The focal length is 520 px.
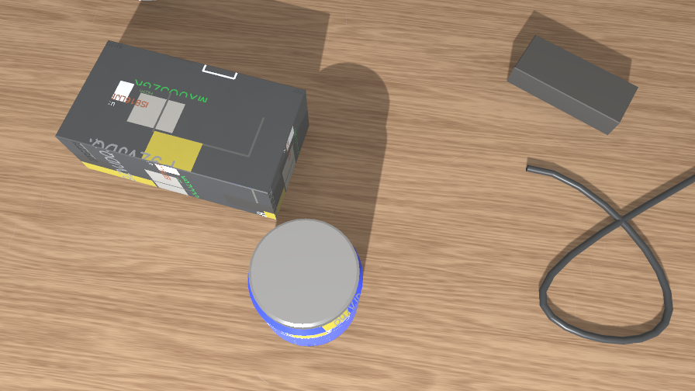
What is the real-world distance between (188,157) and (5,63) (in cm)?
27.0

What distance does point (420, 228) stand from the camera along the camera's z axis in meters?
0.49

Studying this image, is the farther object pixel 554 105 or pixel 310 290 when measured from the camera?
pixel 554 105

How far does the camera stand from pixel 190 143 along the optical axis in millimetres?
440

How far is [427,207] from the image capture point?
494 millimetres

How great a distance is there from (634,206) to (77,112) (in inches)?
20.28

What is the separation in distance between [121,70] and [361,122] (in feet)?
0.75

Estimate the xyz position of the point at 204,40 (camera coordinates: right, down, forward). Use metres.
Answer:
(-0.153, -0.166, 0.559)

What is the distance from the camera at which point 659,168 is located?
515 millimetres

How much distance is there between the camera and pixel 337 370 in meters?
0.44

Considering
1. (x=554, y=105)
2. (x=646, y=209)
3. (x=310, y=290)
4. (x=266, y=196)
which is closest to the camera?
(x=310, y=290)

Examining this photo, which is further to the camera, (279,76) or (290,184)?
(279,76)

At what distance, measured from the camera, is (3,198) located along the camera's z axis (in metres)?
0.49

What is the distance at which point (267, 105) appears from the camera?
1.494ft

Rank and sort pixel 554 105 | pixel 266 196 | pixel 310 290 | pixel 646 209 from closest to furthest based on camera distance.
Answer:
pixel 310 290 < pixel 266 196 < pixel 646 209 < pixel 554 105

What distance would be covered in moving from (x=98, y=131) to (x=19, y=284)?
15.4 cm

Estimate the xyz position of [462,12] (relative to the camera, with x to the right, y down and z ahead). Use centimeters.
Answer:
(12.8, -20.4, 58.1)

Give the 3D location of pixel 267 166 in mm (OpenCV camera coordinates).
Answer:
(-67, -24, 434)

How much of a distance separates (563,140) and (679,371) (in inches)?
9.07

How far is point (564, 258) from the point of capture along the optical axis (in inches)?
18.60

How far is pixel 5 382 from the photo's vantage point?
16.88 inches

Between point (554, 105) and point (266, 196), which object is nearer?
point (266, 196)

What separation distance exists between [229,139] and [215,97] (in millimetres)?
44
